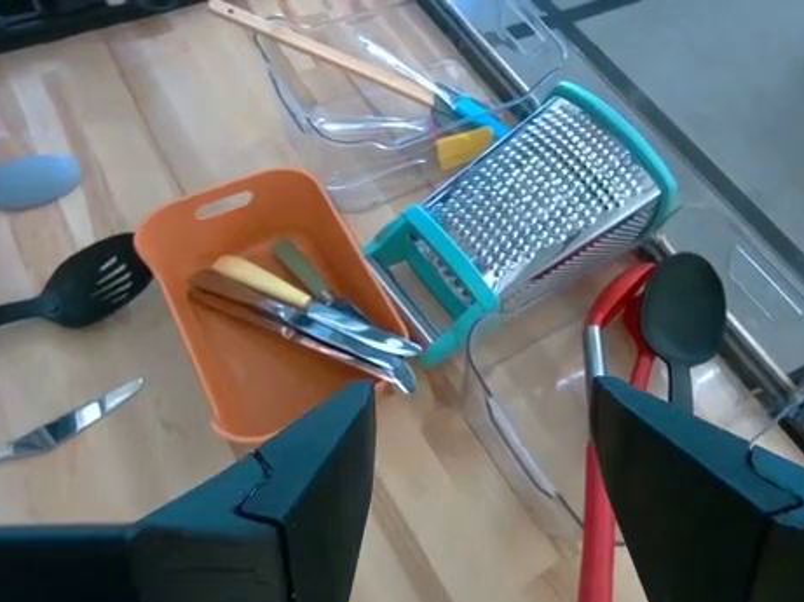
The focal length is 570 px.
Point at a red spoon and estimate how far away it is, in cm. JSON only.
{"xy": [597, 540], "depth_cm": 30.4}
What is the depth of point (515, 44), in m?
0.63
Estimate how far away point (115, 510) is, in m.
0.40
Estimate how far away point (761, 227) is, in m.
1.75
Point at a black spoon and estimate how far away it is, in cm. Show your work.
Location: (679, 314)
Endpoints: (642, 332), (722, 332)
Size in the image = 722 - 642 = 80 px
Actual size ≈ 6.7 cm
Depth = focal length × actual size / size in the image = 570 × 6.7 / 80 = 47.7 cm
